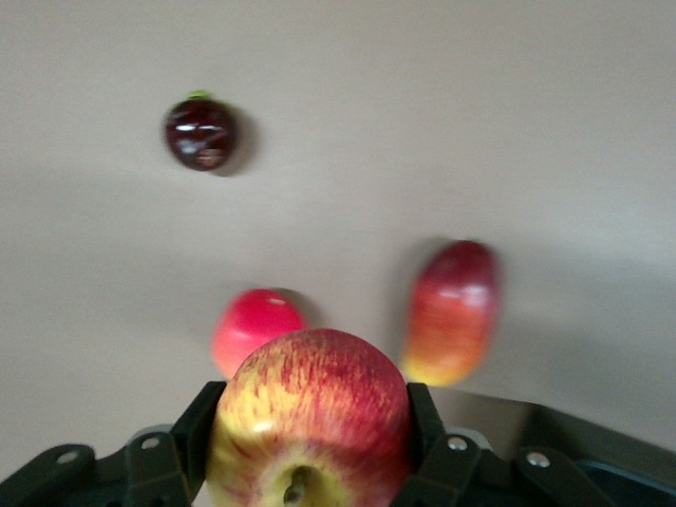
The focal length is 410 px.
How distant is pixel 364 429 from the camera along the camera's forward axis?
12.0 cm

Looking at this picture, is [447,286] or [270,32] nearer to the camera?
[447,286]

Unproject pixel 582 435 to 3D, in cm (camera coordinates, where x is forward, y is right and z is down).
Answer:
(30.5, 18.1, 13.3)

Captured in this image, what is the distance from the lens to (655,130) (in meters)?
0.324

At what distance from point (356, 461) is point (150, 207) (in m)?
0.342

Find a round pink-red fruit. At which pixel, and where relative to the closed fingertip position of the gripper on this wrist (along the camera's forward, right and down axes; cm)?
(255, 322), offset (14.8, -5.5, -1.3)

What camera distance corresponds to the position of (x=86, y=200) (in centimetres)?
39.3

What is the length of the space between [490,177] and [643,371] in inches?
8.19

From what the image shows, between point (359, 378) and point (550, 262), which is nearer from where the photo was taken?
point (359, 378)

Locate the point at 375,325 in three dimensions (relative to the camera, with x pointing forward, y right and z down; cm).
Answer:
(36.7, 3.1, 6.1)

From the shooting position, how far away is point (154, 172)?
1.253 ft

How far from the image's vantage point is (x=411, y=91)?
0.345 metres

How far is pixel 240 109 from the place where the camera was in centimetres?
36.6

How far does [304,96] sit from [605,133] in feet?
0.824

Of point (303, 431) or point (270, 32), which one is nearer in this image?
point (303, 431)

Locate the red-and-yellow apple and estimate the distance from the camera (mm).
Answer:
(312,423), 118 mm

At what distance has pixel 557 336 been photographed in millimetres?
348

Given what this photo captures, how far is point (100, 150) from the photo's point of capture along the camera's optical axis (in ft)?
1.269

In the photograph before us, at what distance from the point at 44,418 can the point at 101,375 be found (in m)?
0.084
